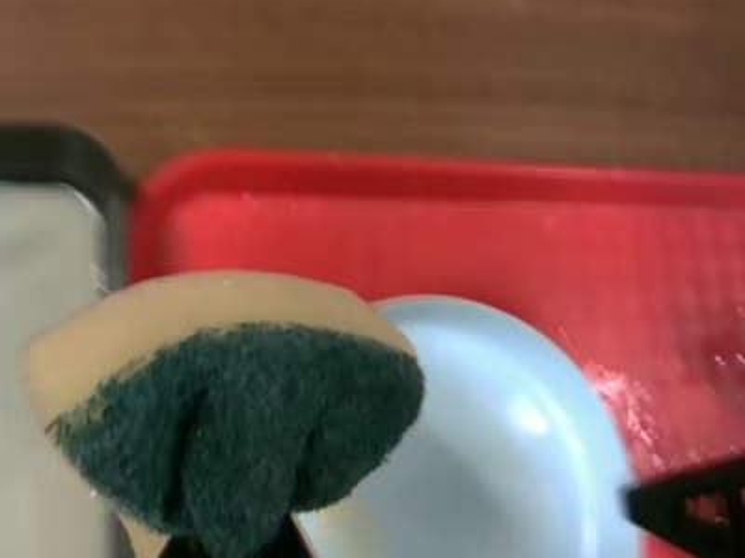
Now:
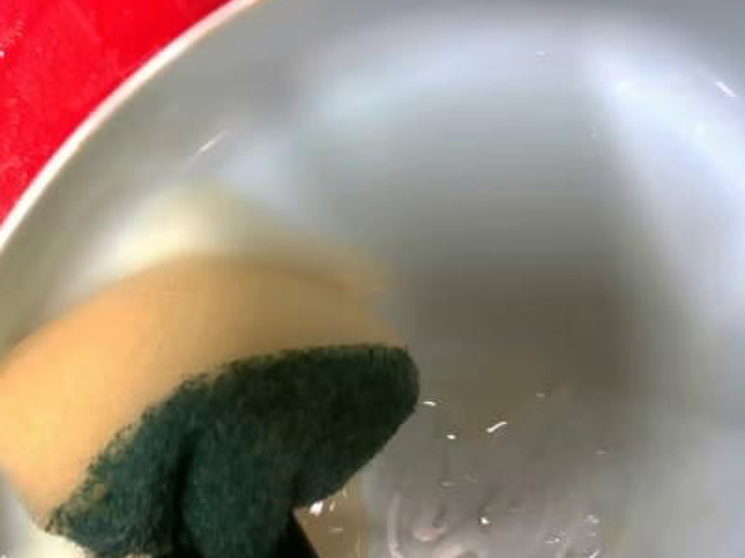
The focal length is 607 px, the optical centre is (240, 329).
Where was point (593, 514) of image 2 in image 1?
[478, 521]
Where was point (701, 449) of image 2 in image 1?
[516, 482]
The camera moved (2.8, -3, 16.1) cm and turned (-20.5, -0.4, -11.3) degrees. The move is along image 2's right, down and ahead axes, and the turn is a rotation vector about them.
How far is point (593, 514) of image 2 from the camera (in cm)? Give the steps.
In image 1: (478, 521)
Lens distortion: small
Without the rotation = (478, 521) rotated by (20.5, 0.4, 11.3) degrees = (450, 340)
Disparity in y = 340 - 514 = -174 px
Pixels from centre = 340 - 329 = 11 px
Depth = (focal length × move down - pixels from centre × move ahead) / disparity = (607 × (-3) - 11 × 16.1) / (-174) = (-1821 - 177.1) / (-174) = -1998.1 / (-174) = 11.5 cm
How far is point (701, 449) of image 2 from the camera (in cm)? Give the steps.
In image 1: (516, 482)
Lens distortion: small
Without the rotation = (516, 482) rotated by (20.5, 0.4, 11.3) degrees = (497, 313)
Disparity in x = 497 - 701 = -204 px
Pixels from centre = 497 - 240 = 257 px
Depth = (focal length × move right - pixels from centre × move ahead) / disparity = (607 × 2.8 - 257 × 16.1) / (-204) = (1699.6 - 4137.7) / (-204) = -2438.1 / (-204) = 12.0 cm
